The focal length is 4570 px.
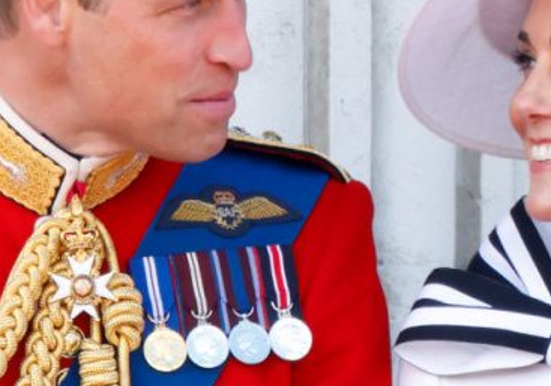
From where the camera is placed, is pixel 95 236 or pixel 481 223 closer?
pixel 95 236

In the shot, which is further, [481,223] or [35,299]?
[481,223]

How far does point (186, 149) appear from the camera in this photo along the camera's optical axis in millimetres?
5557

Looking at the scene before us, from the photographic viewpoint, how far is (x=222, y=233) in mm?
5862

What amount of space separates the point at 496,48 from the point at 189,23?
1065mm

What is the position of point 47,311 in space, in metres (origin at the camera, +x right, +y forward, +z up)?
(-0.28, 5.54, -0.14)

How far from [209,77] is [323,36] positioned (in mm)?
2139

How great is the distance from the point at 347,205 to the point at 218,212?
21 centimetres

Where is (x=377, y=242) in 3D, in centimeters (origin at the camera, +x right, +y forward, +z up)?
(17, 772, -8)

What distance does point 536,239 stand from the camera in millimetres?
6169

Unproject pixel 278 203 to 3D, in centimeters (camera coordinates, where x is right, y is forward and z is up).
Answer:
(0, 595, -1)

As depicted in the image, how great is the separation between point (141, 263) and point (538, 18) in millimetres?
652

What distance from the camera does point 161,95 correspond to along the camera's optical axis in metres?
5.51

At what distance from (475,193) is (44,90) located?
2386 millimetres

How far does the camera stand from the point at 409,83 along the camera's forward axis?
647cm

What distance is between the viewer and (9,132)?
18.3 ft

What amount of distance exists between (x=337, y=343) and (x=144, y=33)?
545mm

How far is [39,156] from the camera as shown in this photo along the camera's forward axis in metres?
5.59

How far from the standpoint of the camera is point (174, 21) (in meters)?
5.53

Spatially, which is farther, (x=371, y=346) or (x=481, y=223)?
(x=481, y=223)

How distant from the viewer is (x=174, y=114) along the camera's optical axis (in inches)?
218
